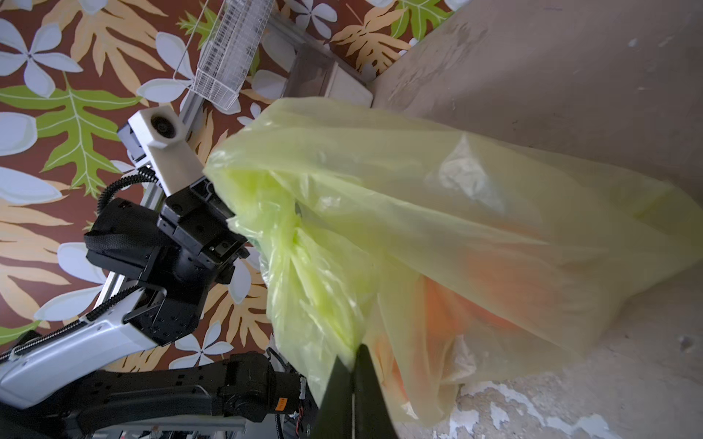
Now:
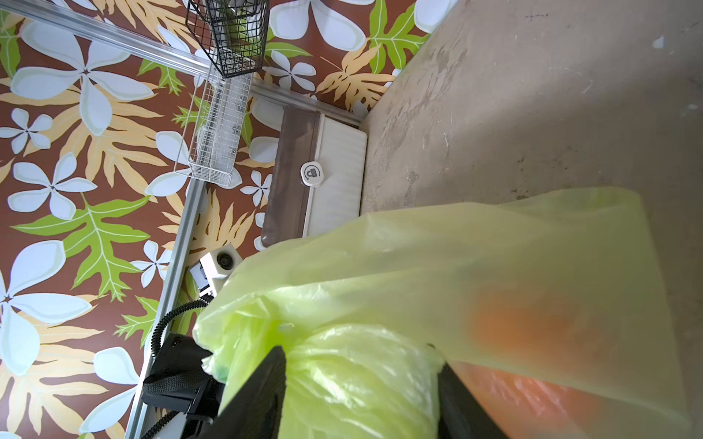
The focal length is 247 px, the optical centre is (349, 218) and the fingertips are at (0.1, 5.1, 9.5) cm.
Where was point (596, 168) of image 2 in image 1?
[570, 128]
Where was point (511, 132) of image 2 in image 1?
[511, 101]
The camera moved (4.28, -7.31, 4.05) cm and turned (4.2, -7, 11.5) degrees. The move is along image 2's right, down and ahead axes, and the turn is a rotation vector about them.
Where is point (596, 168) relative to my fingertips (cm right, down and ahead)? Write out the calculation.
Same point in image 1: (570, 128)
Lens distortion: small
Corrected for the turn = (570, 128) rotated by (-4.2, 7, -11.5) degrees = (598, 90)
Parallax in y = 90 - 168 = -78 px
Pixels from centre = 90 - 218 = -128 px
Depth = (focal length * move down - pixels from centre * move ahead) / parallax = (247 * (-7.31) - (-128) * 4.05) / (-78) = (-1805.57 - (-518.4)) / (-78) = -1287.17 / (-78) = 16.5 cm
Right of the camera: about 16.6 cm
Down from the camera: about -3.2 cm
From the fingertips = (right, down, depth) - fingertips = (16.6, -3.2, 16.5) - (0.1, 5.1, 9.5) = (16.5, -8.3, 7.0) cm
Would closing now pinch that exact spot? no
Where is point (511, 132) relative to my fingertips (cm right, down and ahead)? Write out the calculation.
Same point in image 1: (511, 101)
Lens distortion: small
Corrected for the turn = (511, 101) rotated by (-4.2, 7, -11.5) degrees = (523, 79)
Parallax in y = 79 - 132 = -53 px
Pixels from centre = 79 - 218 = -139 px
Depth = (focal length * move down - pixels from centre * move ahead) / parallax = (247 * (-7.31) - (-139) * 4.05) / (-53) = (-1805.57 - (-562.95)) / (-53) = -1242.62 / (-53) = 23.4 cm
Right of the camera: about 15.4 cm
Down from the camera: about -7.6 cm
From the fingertips = (right, down, depth) - fingertips = (15.4, -7.6, 23.4) - (0.1, 5.1, 9.5) = (15.3, -12.7, 13.9) cm
Would closing now pinch that exact spot? no
